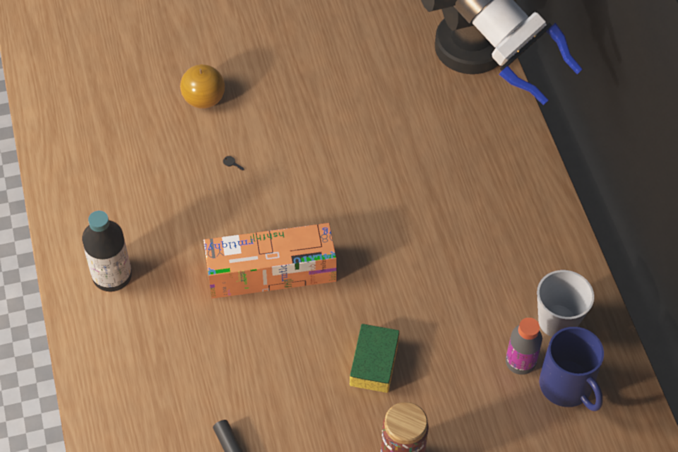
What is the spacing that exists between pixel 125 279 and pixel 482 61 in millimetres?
740

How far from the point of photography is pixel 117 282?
2.176 metres

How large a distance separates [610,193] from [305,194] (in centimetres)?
50.8

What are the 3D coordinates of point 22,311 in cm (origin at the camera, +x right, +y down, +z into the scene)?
(-71.2, 19.3, 309.4)

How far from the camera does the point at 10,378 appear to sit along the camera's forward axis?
3.001 metres

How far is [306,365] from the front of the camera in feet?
6.969

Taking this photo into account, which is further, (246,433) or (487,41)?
(487,41)

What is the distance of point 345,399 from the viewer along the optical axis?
2.092m

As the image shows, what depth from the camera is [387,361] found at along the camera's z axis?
2089mm

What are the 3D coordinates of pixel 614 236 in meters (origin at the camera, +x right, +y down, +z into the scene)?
(0.463, 0.017, 2.315)

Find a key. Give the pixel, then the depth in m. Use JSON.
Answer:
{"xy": [232, 162], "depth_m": 2.334}

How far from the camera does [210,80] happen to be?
2.352m

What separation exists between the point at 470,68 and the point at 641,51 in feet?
1.488

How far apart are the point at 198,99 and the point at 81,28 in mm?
306

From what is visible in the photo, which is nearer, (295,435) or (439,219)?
(295,435)

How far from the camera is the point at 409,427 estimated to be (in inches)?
75.58

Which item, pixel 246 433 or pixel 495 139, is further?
pixel 495 139

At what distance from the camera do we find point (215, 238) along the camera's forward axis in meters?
2.168
